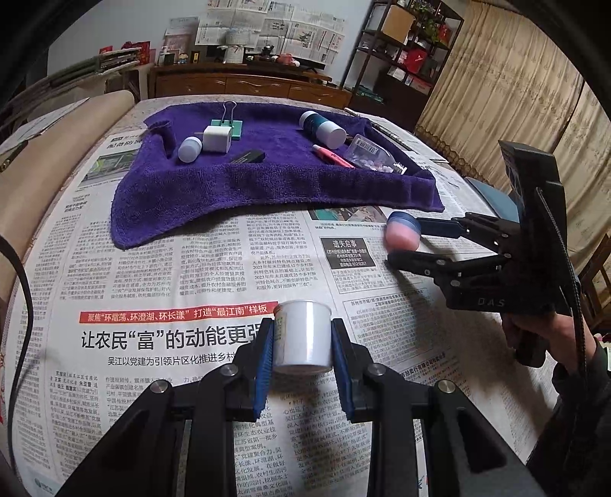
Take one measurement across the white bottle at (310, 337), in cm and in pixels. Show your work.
True size ≈ 2.6 cm
Opposite edges: (274, 337), (331, 337)
Size in pixels = 331 - 274 = 57 px
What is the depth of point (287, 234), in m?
0.181
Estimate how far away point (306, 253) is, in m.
0.176
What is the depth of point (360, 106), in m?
1.976
